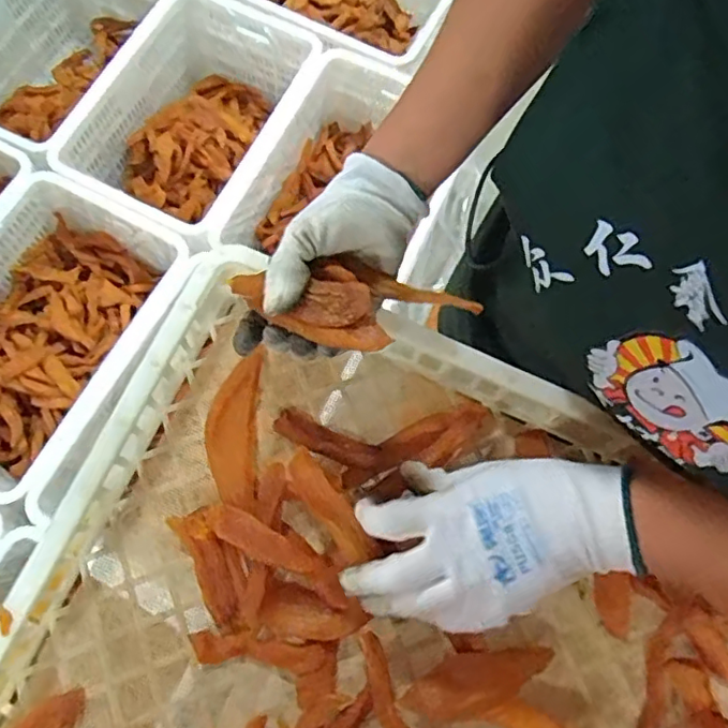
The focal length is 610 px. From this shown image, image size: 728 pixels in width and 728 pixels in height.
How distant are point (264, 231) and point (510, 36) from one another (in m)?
0.96

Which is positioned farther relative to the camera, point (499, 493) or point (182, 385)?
point (182, 385)

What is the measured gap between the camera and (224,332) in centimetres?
48.5

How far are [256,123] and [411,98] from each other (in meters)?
1.11

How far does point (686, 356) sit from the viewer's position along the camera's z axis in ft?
1.01

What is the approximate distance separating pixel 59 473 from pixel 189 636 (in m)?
0.68

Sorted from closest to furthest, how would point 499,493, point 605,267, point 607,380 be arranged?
1. point 605,267
2. point 607,380
3. point 499,493

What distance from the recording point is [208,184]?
4.247ft

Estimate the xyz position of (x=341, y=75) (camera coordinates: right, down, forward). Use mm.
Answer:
(-48, -605, 1228)

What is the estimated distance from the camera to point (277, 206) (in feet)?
4.15

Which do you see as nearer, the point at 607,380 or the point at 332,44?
the point at 607,380

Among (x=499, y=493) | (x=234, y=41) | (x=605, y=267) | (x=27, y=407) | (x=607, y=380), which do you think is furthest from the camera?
(x=234, y=41)

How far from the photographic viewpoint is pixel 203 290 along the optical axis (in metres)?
0.45

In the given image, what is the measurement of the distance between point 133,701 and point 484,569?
24.5 centimetres

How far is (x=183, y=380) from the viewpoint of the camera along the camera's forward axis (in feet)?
1.55

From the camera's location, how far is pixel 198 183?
1.28 metres

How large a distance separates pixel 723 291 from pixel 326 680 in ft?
1.11

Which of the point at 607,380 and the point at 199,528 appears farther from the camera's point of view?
the point at 199,528

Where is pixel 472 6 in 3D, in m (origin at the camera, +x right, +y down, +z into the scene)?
(0.068, -0.228, 0.374)

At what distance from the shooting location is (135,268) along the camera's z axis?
1241mm

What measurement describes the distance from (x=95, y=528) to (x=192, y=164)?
1.05 meters

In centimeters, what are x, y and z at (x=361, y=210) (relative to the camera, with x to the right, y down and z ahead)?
(-0.2, -10.1, 39.3)

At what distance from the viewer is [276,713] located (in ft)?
1.37
